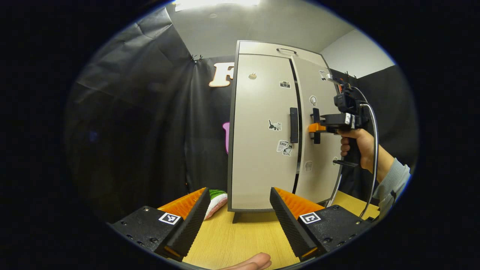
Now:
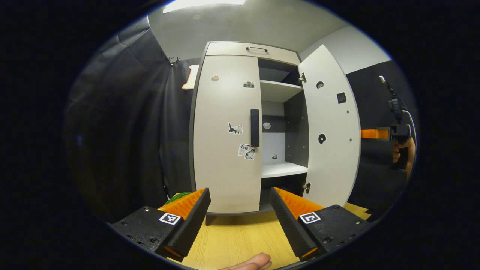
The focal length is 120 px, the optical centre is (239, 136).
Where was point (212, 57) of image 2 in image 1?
[245, 55]
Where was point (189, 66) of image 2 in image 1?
[214, 64]
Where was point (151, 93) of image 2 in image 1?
[178, 89]
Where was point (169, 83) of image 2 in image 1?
[194, 80]
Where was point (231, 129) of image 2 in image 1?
[271, 125]
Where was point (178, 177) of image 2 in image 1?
[202, 174]
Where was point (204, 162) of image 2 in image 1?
[243, 158]
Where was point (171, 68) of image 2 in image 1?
[195, 65]
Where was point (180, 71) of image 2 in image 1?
[204, 69]
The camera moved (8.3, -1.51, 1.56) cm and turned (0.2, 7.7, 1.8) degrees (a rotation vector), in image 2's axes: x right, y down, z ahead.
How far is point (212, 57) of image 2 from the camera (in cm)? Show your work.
Match in image 1: (245, 55)
Lens distortion: too large to triangulate
Depth by eye ~ 43.1 cm
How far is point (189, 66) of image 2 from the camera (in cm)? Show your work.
Match in image 1: (214, 64)
Lens distortion: too large to triangulate
Depth by eye ~ 83.0 cm
